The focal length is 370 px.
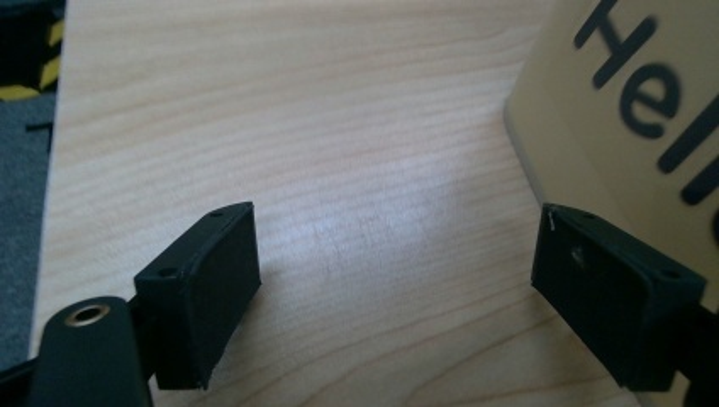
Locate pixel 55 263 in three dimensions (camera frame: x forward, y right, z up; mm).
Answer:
(103, -86, -17)

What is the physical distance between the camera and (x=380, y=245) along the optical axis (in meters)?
0.11

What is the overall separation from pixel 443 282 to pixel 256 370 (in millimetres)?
57

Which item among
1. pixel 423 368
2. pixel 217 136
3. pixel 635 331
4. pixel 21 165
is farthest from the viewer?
pixel 21 165

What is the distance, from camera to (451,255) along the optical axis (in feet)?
0.37

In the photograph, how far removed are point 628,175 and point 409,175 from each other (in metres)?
0.06

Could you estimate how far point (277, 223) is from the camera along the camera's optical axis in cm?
11.5

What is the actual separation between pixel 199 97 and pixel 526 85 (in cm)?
11.7

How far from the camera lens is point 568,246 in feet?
0.26

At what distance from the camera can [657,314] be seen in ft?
0.20

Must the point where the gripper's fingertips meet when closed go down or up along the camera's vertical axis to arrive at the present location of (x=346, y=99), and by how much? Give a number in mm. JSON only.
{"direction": "up", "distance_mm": 48}

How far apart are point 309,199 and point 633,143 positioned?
89 millimetres

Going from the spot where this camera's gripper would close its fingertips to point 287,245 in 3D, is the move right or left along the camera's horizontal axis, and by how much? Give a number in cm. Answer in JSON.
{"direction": "left", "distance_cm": 3.2}

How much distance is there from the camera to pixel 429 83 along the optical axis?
150mm

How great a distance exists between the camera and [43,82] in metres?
0.91

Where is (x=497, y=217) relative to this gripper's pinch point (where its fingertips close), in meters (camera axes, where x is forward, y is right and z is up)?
(0.008, 0.036, 0.003)

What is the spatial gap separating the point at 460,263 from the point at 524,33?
0.12 meters

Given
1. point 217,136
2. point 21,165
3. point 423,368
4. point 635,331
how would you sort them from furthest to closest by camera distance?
point 21,165 → point 217,136 → point 423,368 → point 635,331

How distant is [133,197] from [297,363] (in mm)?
73

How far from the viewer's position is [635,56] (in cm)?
8.4

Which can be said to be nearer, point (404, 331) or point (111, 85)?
point (404, 331)

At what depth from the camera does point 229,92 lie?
0.460 ft

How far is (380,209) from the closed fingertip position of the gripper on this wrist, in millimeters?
9

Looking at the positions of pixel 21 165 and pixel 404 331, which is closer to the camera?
pixel 404 331

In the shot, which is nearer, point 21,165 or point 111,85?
point 111,85

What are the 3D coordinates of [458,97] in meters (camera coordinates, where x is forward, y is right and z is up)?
(0.148, 0.039, 0.043)

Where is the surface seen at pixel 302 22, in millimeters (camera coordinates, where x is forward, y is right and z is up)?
(164, -26, 81)
